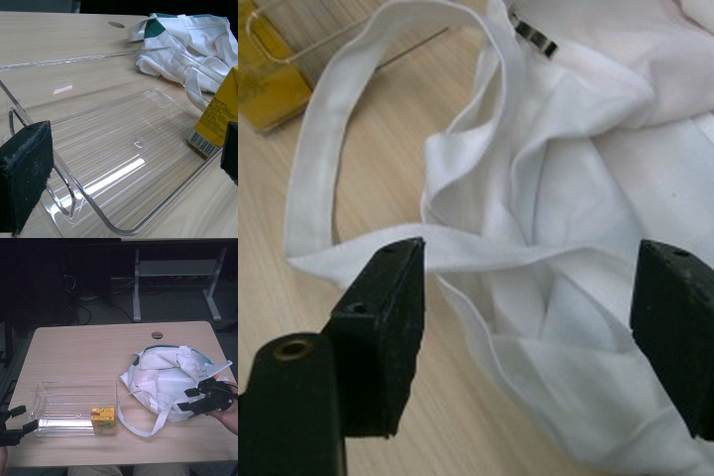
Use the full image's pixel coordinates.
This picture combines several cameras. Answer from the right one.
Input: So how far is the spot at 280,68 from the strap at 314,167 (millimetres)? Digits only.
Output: 56
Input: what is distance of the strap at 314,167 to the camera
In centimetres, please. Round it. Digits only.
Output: 24
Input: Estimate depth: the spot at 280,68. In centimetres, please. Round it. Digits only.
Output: 24
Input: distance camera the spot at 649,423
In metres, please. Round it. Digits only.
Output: 0.14
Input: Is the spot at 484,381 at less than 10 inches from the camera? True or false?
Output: true
